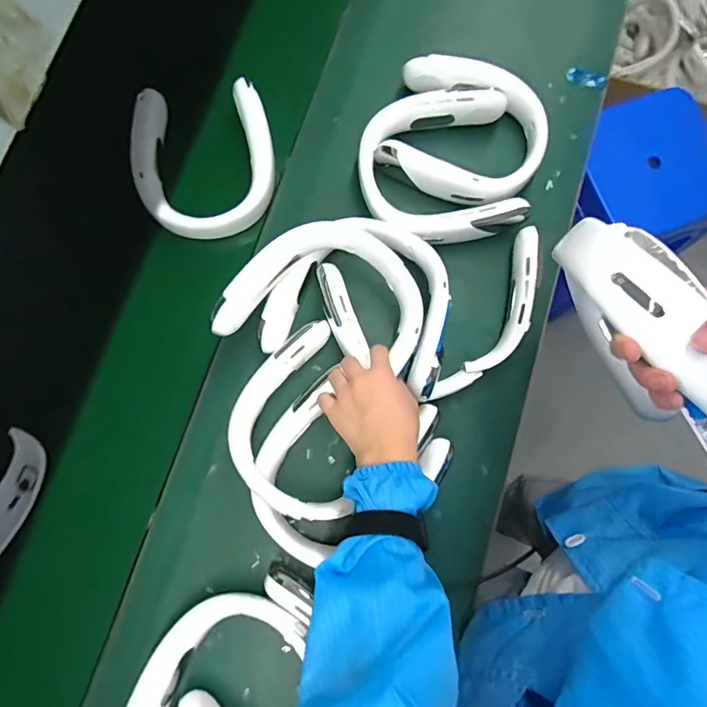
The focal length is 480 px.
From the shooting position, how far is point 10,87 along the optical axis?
8.45 inches

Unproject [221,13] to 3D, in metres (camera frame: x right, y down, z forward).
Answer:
(-0.217, -0.560, 0.795)

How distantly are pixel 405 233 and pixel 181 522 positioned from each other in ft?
1.442

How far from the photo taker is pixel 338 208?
64.2 cm

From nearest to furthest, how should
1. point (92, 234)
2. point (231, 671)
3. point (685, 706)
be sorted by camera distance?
1. point (685, 706)
2. point (231, 671)
3. point (92, 234)

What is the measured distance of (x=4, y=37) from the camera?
0.206 meters

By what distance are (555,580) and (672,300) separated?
0.979 feet

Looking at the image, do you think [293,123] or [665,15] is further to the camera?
[665,15]

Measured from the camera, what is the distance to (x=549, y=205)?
66.5 centimetres

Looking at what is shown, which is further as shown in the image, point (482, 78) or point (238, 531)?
point (482, 78)

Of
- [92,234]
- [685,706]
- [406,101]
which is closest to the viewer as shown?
[685,706]

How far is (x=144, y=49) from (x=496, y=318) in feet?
2.405

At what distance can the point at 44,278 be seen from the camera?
2.435 feet

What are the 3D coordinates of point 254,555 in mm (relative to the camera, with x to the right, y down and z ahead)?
(-116, 237, 566)

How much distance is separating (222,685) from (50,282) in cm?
61.6

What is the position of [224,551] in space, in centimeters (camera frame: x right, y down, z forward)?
(-15.1, 23.2, 56.5)

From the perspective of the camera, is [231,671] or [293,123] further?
[293,123]

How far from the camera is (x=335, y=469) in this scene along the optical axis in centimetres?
59.4

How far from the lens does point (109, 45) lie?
30.76 inches

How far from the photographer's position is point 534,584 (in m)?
0.505

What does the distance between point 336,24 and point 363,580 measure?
71.2 cm

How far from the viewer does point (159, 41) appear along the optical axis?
80.6 centimetres

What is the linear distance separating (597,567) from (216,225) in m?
0.567
